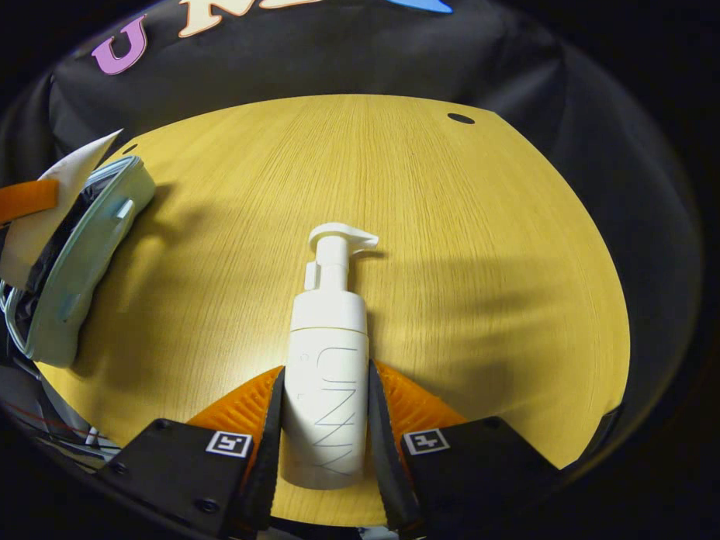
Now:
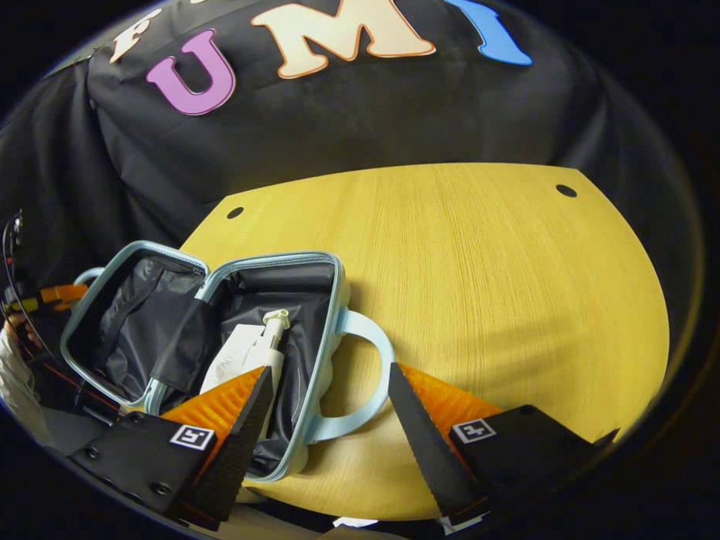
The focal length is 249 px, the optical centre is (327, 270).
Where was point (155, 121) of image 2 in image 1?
[86, 84]
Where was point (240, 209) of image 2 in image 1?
[135, 145]
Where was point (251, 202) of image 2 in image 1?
[146, 142]
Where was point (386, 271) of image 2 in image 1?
[194, 180]
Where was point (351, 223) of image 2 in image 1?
[197, 147]
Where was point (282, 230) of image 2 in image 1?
[148, 161]
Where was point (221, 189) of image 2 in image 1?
[128, 134]
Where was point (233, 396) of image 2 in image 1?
on the gripper
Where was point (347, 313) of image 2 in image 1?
[126, 208]
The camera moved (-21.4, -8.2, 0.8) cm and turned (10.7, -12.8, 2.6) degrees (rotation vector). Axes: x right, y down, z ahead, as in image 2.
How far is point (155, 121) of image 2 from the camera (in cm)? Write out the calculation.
In image 1: (86, 84)
Lens distortion: too large to triangulate
Estimated depth ≈ 50.0 cm
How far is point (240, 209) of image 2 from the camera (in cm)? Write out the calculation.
In image 1: (135, 145)
Lens distortion: too large to triangulate
Estimated depth ≈ 67.6 cm
